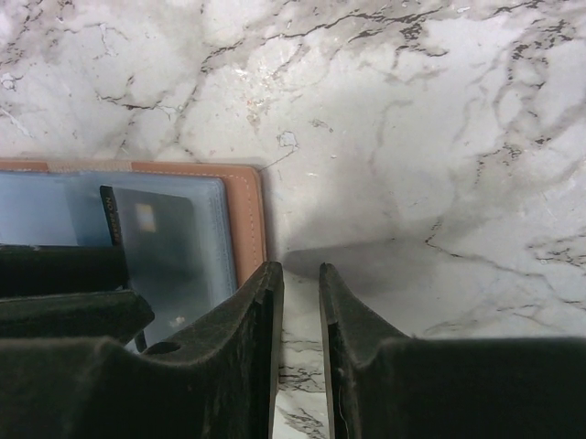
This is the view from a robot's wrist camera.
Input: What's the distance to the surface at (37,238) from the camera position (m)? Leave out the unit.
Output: 0.189
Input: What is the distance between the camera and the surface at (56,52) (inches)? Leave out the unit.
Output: 6.4
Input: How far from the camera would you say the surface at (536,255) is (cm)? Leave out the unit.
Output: 12.2
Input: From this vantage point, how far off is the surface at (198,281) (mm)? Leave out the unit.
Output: 166
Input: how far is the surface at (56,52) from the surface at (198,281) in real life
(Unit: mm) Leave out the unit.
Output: 107
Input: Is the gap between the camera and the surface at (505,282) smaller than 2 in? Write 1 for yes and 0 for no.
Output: 0
